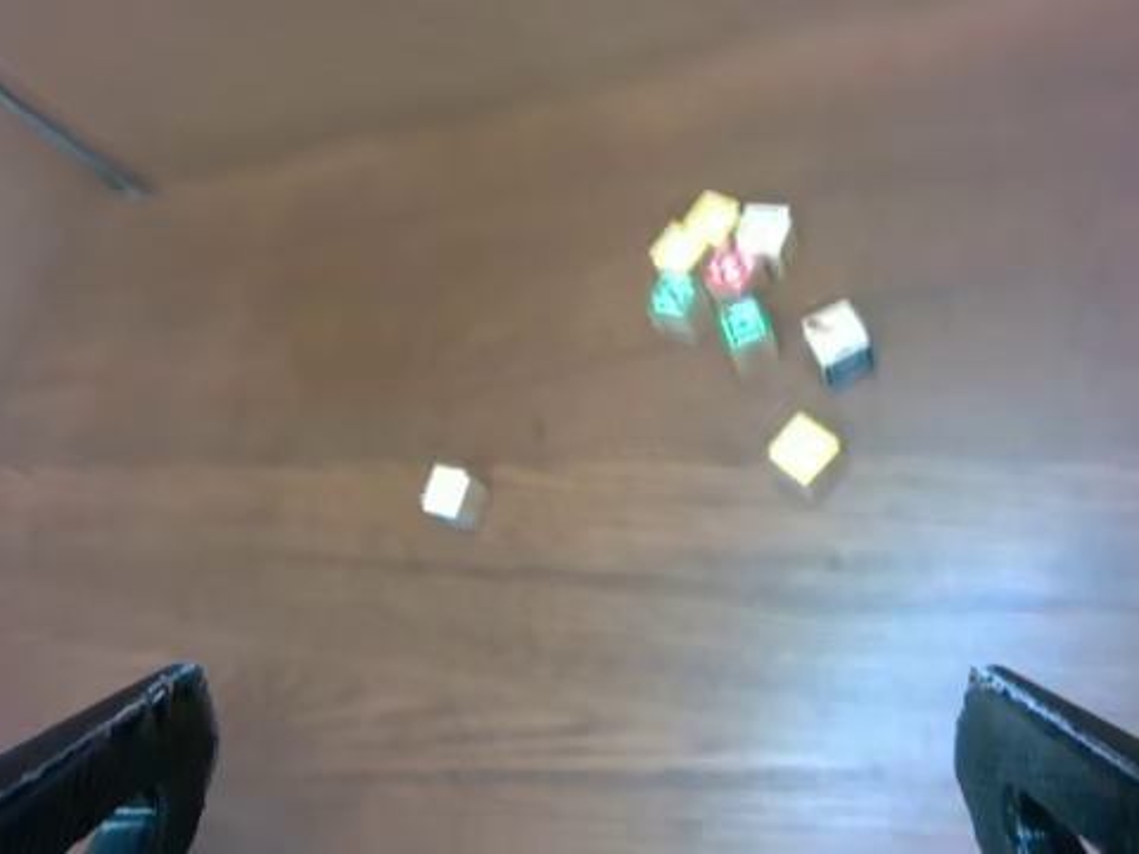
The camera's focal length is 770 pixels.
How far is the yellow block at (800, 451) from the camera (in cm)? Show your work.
Actual size ~ 3.3 cm
Edges: (783, 472), (822, 427)
Size in the image = sqrt((822 - 783)**2 + (472 - 427)**2) = 60 px
Depth = focal length * actual size / size in the image = 770 * 3.3 / 60 = 42.4 cm
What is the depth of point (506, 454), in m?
0.557
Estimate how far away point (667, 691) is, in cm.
44.0
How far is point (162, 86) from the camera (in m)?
0.814
